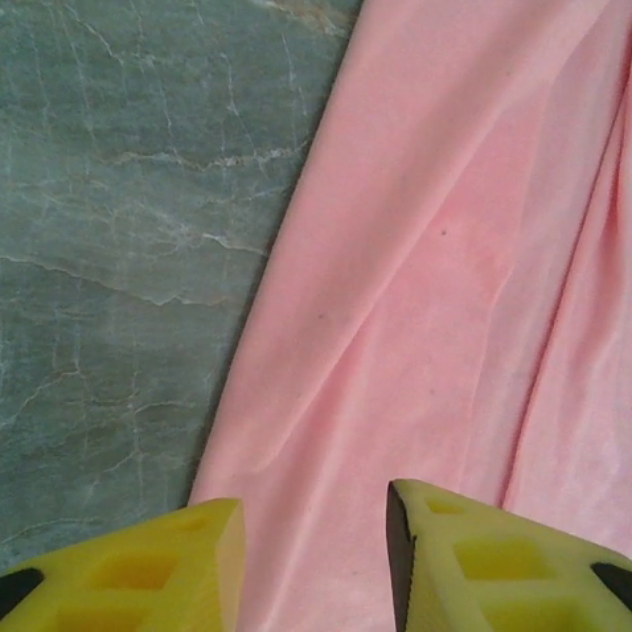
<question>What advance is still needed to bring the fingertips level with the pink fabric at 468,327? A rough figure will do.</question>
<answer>It's 12 cm.</answer>
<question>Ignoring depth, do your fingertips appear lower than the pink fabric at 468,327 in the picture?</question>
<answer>Yes.</answer>
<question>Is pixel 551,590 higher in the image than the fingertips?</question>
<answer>No.</answer>
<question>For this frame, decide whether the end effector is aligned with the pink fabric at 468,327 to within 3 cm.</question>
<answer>no</answer>
